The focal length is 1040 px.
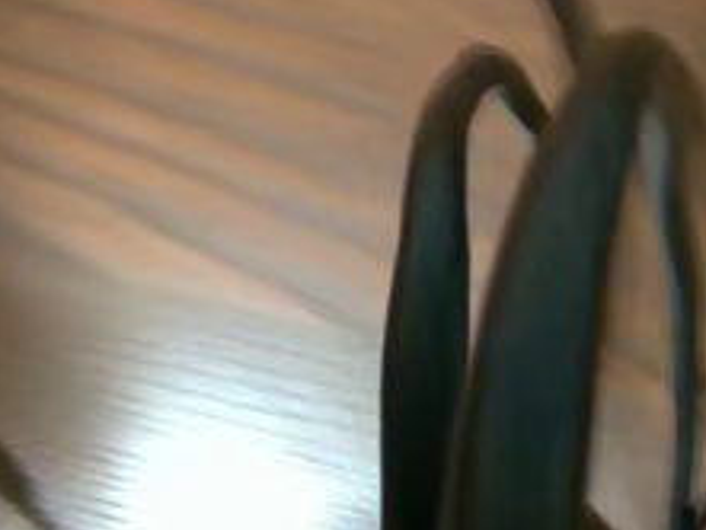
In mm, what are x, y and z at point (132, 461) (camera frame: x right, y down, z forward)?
(-60, 54, 284)

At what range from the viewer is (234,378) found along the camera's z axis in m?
0.28

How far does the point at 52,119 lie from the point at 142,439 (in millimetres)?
88

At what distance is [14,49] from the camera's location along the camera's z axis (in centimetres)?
27.3

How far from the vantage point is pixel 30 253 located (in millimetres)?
280

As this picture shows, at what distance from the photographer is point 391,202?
26.3 centimetres

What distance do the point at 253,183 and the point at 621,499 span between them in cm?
12.5

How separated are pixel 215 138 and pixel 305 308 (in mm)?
49

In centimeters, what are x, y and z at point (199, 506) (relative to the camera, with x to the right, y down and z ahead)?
(-4.2, 6.6, 28.3)

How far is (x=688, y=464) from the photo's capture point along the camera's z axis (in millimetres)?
260

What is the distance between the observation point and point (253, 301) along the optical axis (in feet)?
0.89

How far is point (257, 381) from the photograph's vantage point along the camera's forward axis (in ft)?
0.90

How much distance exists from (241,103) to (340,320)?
6.1 centimetres

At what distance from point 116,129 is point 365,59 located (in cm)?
6.7

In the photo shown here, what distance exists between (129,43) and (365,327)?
0.09 m

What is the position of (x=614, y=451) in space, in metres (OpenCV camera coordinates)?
(0.067, 0.048, 0.263)

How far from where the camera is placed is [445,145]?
257 mm

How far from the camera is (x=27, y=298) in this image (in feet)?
0.93
